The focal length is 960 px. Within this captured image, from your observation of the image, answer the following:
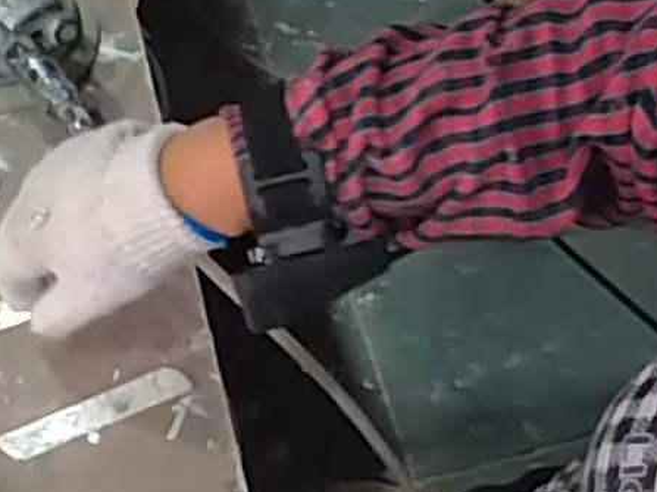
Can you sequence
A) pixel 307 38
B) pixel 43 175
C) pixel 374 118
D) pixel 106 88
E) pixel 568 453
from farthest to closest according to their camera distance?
1. pixel 307 38
2. pixel 568 453
3. pixel 106 88
4. pixel 43 175
5. pixel 374 118

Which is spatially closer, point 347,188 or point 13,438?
point 347,188

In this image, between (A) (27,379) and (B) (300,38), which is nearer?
(A) (27,379)

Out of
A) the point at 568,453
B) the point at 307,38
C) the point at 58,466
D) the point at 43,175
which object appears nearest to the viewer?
the point at 43,175

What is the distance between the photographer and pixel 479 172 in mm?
398

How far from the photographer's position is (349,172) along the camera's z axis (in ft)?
1.336

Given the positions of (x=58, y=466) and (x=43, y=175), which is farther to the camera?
(x=58, y=466)

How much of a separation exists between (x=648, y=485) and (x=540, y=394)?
3.905 feet

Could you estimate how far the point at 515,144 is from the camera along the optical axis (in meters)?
0.395

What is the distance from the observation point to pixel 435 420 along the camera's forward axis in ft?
4.508

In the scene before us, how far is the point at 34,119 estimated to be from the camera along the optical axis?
605mm

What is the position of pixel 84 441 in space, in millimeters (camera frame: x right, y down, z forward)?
(-127, 101, 497)

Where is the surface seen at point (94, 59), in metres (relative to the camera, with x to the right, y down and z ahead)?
(-0.155, -0.124, 0.634)

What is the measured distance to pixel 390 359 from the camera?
1410mm

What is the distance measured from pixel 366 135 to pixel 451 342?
1.053 metres

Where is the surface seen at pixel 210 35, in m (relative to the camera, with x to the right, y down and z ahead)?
(-0.210, -0.375, 1.710)

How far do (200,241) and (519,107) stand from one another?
0.147 meters

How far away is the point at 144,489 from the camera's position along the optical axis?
484 mm

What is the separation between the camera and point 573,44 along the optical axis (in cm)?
39.5

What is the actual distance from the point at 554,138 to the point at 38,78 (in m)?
0.297

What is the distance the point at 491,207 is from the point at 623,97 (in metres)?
0.072

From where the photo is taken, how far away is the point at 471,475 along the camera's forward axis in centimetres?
133.7

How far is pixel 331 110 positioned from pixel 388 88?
0.088 ft
